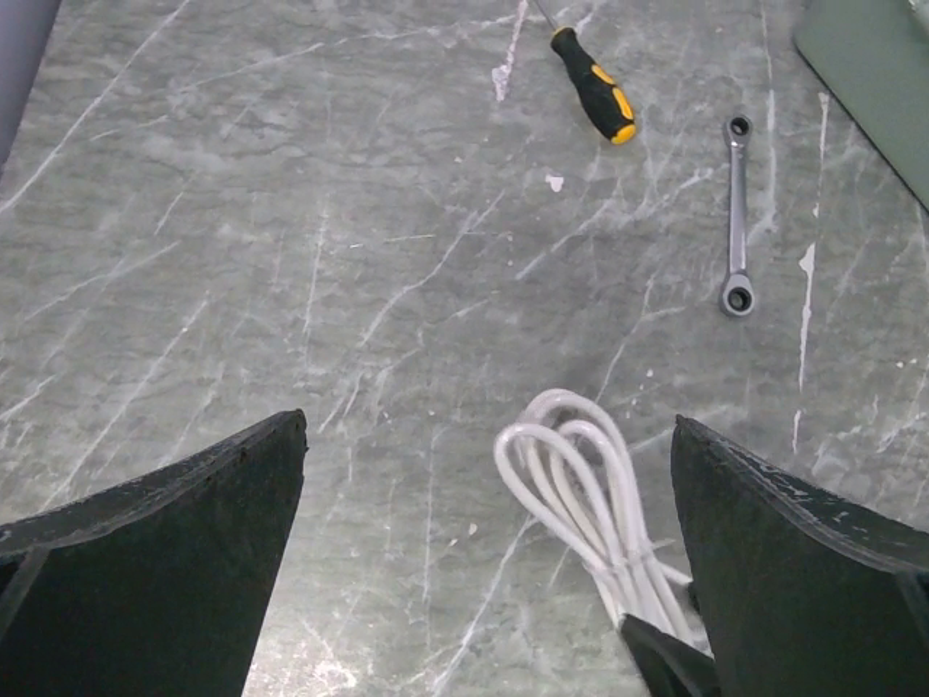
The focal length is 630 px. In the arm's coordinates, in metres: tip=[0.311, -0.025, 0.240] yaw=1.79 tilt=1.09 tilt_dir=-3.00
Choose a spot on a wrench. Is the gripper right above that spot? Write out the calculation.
Wrench: at (738, 289)
Going straight down, the gripper lands at: (446, 457)
Offset right in the picture ≈ 0.183 m
Offset up in the picture ≈ 0.109 m
Picture right, in the arm's axes = (cos(yaw), sin(yaw)) = (cos(1.79), sin(1.79)) = (-0.217, 0.976)
Picture up, in the arm's axes = (-sin(yaw), cos(yaw)) = (-0.976, -0.217)
Move = offset right × picture right + offset up × picture up = 0.183 × (-0.217, 0.976) + 0.109 × (-0.976, -0.217) = (-0.146, 0.155) m
Goal = tip + move = (0.311, -0.025) + (-0.146, 0.155) = (0.165, 0.130) m
Distance to move = √((-0.146)² + 0.155²) = 0.213 m
Lined up (within 0.02 m)? 0.213 ≥ 0.02, so no
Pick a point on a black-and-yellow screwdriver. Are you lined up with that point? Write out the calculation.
Black-and-yellow screwdriver: at (606, 105)
Going straight down, the gripper lands at: (446, 457)
Offset right in the picture ≈ 0.092 m
Offset up in the picture ≈ 0.218 m
Picture right, in the arm's axes = (cos(yaw), sin(yaw)) = (cos(1.79), sin(1.79)) = (-0.217, 0.976)
Picture up, in the arm's axes = (-sin(yaw), cos(yaw)) = (-0.976, -0.217)
Move = offset right × picture right + offset up × picture up = 0.092 × (-0.217, 0.976) + 0.218 × (-0.976, -0.217) = (-0.233, 0.042) m
Goal = tip + move = (0.311, -0.025) + (-0.233, 0.042) = (0.078, 0.017) m
Distance to move = √((-0.233)² + 0.042²) = 0.237 m
Lined up (within 0.02 m)? 0.237 ≥ 0.02, so no
